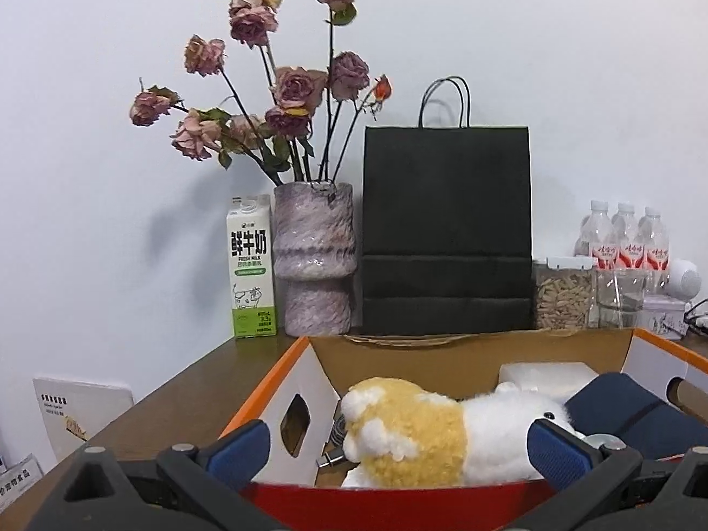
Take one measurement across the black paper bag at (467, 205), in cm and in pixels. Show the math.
Real size ≈ 25.0 cm
Edges: (363, 205), (530, 205)
Size in pixels = 530 - 363 = 167 px
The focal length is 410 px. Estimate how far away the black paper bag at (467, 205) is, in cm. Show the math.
Distance from the camera = focal length × real size / size in pixels = 410 × 25.0 / 167 = 61.4 cm
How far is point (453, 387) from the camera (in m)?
0.38
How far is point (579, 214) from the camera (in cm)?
67.7
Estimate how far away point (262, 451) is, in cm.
13.6
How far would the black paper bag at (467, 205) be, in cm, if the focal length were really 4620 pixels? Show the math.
Distance from the camera = focal length × real size / size in pixels = 4620 × 25.0 / 167 = 691.6 cm
